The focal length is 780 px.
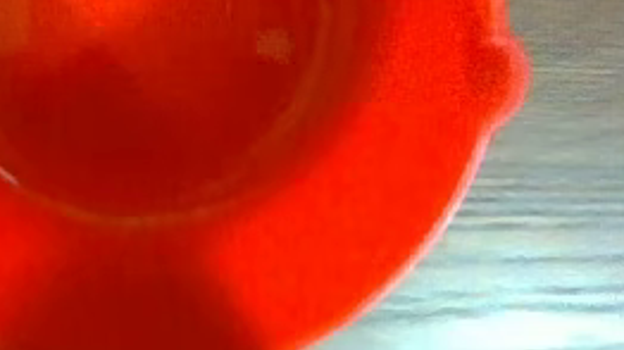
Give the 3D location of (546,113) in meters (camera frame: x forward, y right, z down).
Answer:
(0.137, 0.037, -0.011)

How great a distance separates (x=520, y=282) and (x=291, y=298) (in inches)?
2.65

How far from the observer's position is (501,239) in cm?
14.1

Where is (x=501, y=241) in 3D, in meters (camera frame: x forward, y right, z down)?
(0.141, 0.031, 0.011)

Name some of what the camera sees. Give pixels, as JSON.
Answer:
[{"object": "round red-orange plastic scoop", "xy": [132, 3]}]

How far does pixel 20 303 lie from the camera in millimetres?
81

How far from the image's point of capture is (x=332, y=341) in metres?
0.138

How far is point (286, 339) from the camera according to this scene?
0.281 feet

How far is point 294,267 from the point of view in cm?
9.1

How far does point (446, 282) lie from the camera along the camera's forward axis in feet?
0.462

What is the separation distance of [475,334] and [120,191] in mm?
76

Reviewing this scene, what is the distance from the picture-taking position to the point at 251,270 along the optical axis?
0.297 feet

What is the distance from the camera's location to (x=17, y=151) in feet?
0.293
